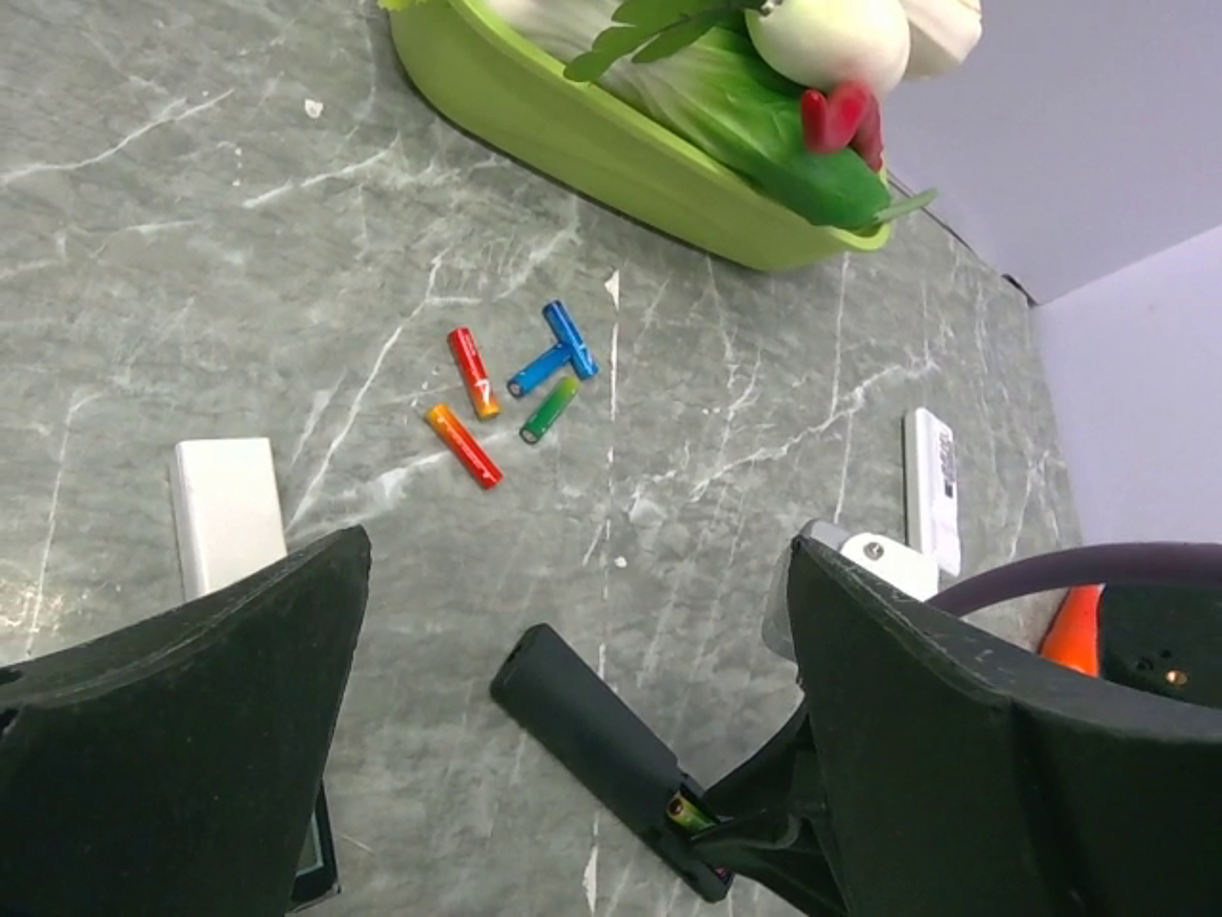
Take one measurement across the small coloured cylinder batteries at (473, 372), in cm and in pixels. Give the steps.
Physical size ≈ 4.3 cm
Endpoints: (456, 330), (491, 417)
Apparent size = sqrt((491 - 456)^2 + (417 - 330)^2) = 94 px
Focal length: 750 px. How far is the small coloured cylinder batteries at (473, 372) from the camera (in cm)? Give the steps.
Distance from the camera = focal length * physical size / apparent size = 750 * 4.3 / 94 = 34.3 cm
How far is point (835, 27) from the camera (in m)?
0.34
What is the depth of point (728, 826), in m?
0.30
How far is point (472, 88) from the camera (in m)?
0.35
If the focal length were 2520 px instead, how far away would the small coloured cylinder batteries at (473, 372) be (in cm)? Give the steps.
Distance from the camera = focal length * physical size / apparent size = 2520 * 4.3 / 94 = 115.3 cm
